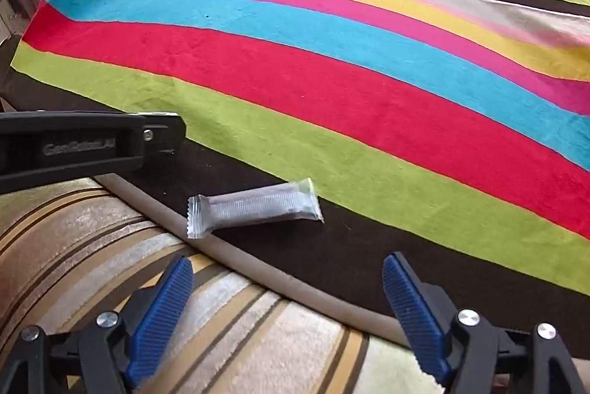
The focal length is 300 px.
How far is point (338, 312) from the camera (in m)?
0.132
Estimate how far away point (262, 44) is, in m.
0.231
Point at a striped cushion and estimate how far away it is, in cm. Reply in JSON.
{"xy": [242, 371], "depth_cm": 9.4}
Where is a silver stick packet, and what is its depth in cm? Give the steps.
Position in the image: (256, 206)
Endpoints: (186, 218), (317, 199)
Apparent size = √((317 - 186)² + (218 - 199)²) = 132 px
Physical size ≈ 7.0 cm
Distance = focal length × physical size / apparent size = 300 × 7.0 / 132 = 15.9 cm
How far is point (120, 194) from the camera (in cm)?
17.0
